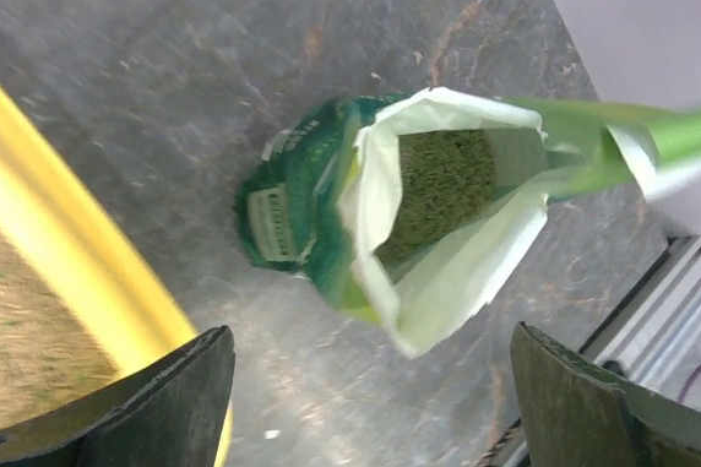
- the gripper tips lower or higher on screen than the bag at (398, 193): lower
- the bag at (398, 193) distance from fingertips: 7.3 cm
